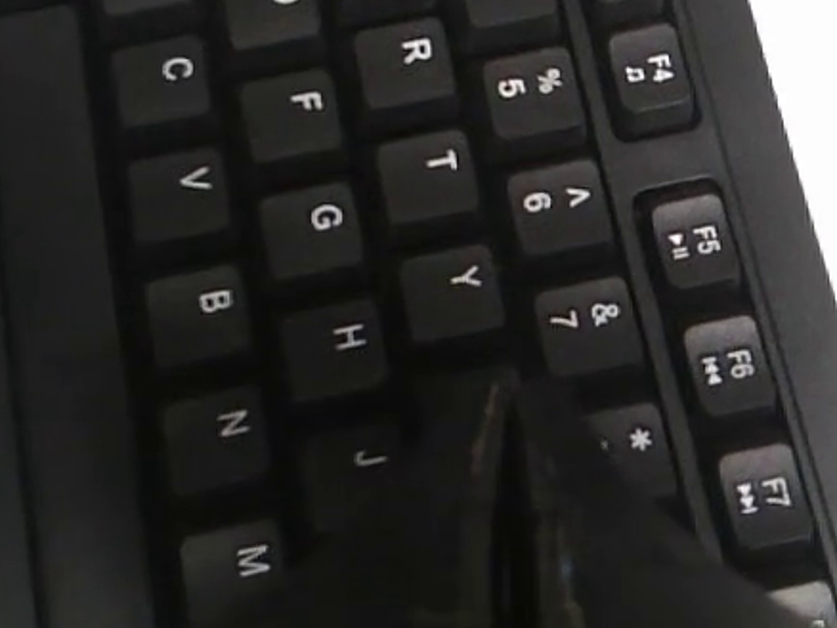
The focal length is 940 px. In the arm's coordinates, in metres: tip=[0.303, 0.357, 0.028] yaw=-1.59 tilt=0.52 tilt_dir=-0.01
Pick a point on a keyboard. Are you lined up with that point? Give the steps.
Keyboard: pixel (321, 117)
Spot straight below the gripper: (505, 482)
Error right in the picture ≈ -0.030 m
Error up in the picture ≈ 0.054 m
Picture right, in the arm's axes = (cos(yaw), sin(yaw)) = (cos(-1.59), sin(-1.59)) = (-0.019, -1.000)
Picture up, in the arm's axes = (-sin(yaw), cos(yaw)) = (1.000, -0.019)
Move = error right * picture right + error up * picture up = -0.030 * (-0.019, -1.000) + 0.054 * (1.000, -0.019) = (0.055, 0.029) m
Goal = tip + move = (0.303, 0.357) + (0.055, 0.029) = (0.358, 0.386) m
Length of the move = sqrt(0.055^2 + 0.029^2) = 0.062 m
Lined up (within 0.02 m)? 0.062 >= 0.02, so no
